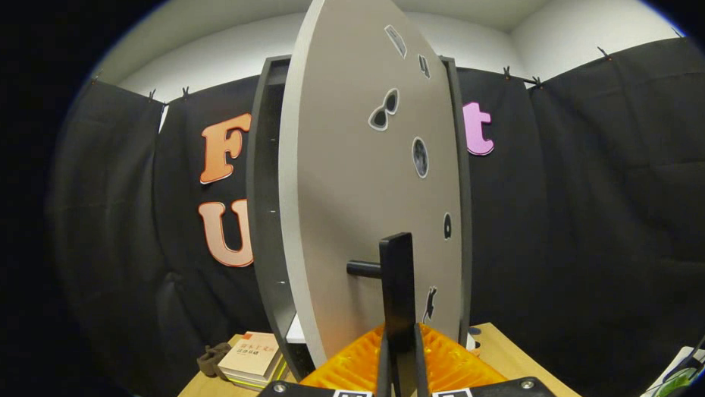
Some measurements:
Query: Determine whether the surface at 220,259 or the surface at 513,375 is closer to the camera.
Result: surface at 513,375
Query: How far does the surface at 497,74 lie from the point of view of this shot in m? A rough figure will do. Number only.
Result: 0.88
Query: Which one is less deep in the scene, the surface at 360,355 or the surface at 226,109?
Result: surface at 360,355
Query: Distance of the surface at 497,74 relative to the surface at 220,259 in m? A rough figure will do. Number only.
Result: 1.50
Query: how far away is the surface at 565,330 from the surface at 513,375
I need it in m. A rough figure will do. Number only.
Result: 0.53
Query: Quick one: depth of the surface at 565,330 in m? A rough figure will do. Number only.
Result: 0.60
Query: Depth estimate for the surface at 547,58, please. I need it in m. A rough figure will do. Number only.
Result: 0.80
